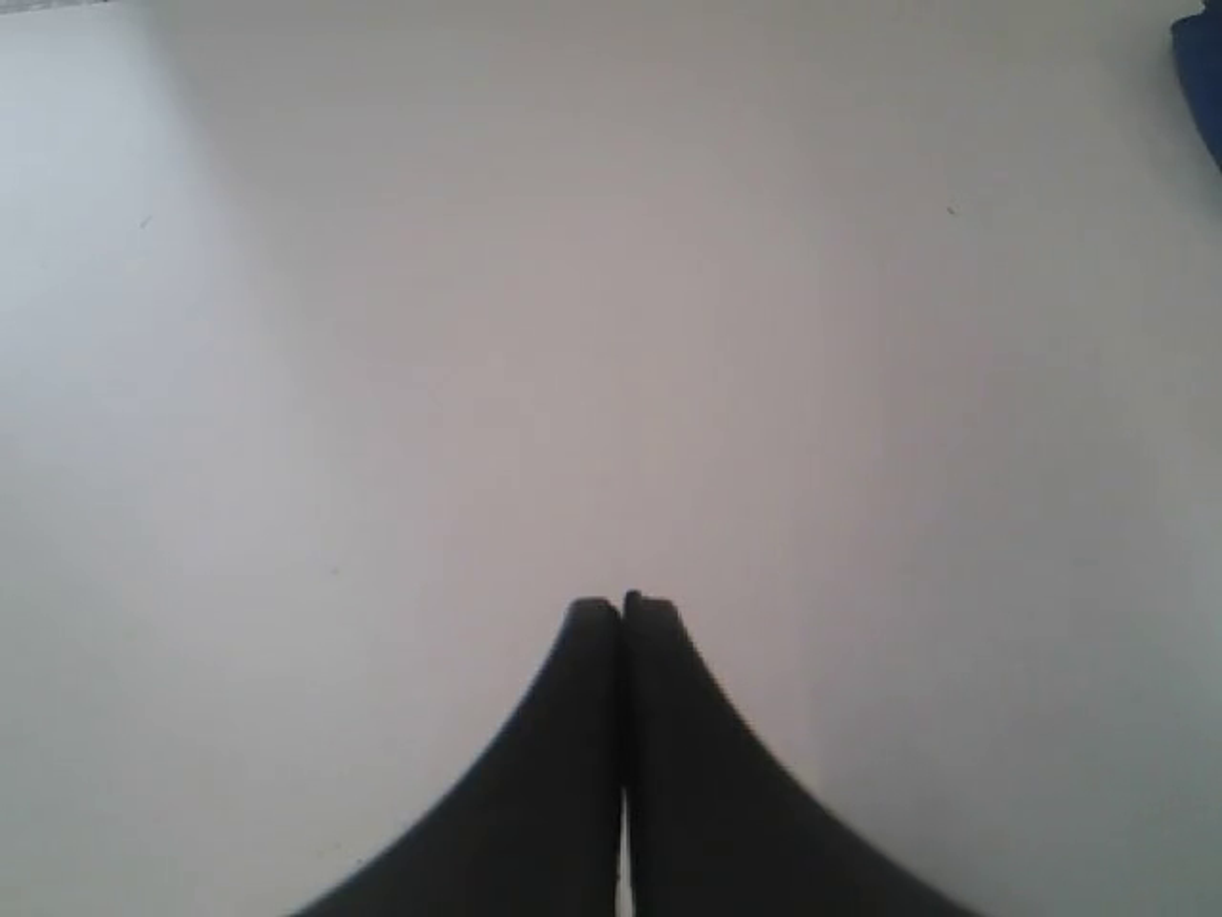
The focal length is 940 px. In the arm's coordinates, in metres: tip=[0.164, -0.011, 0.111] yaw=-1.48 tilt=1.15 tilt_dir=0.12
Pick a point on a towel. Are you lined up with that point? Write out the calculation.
Towel: pixel (1203, 58)
Where the gripper would land if it went straight down: below the image
Error right in the image ~ 0.259 m
Error up in the image ~ 0.350 m
Image right, in the arm's axes = (cos(yaw), sin(yaw)) = (cos(-1.48), sin(-1.48)) = (0.091, -0.996)
Image up, in the arm's axes = (-sin(yaw), cos(yaw)) = (0.996, 0.091)
Move = error right * image right + error up * image up = 0.259 * (0.091, -0.996) + 0.350 * (0.996, 0.091) = (0.372, -0.226) m
Goal = tip + move = (0.164, -0.011) + (0.372, -0.226) = (0.536, -0.237) m
Length of the move = sqrt(0.372**2 + (-0.226)**2) = 0.435 m
Lined up (within 0.02 m)? 0.435 >= 0.02, so no
